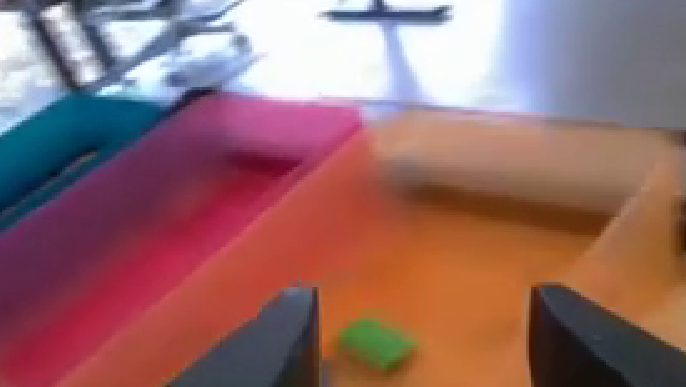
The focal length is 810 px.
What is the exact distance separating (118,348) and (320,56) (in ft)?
10.824

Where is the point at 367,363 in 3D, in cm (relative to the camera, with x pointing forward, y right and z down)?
(40.9, 1.3, 8.5)

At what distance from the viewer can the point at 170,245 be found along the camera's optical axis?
58.8cm

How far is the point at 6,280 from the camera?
54.2 centimetres

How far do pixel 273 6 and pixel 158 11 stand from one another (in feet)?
2.058

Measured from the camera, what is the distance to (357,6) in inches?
157.53

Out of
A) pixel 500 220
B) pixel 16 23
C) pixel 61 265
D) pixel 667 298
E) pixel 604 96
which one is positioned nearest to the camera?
pixel 667 298

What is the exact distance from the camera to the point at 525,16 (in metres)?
3.176

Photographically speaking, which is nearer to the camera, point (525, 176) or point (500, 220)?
point (525, 176)

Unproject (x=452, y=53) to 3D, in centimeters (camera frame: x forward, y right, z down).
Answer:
(312.1, 42.8, -54.2)

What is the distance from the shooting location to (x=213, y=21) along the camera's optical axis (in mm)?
4300

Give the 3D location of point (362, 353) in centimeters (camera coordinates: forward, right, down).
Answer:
(40.7, 1.0, 8.0)

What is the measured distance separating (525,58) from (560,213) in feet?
8.214

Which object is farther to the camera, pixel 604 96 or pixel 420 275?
pixel 604 96

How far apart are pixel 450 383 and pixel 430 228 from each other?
0.129m

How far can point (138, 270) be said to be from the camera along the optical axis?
22.62 inches

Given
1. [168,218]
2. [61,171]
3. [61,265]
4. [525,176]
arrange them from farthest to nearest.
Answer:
[61,171] → [168,218] → [61,265] → [525,176]

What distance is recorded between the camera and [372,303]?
448mm

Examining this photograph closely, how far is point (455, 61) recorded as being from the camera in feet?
9.968

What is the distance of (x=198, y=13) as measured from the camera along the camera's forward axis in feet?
13.949

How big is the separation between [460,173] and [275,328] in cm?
39.3

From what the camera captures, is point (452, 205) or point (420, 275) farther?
point (452, 205)

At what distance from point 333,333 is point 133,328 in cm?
10.8
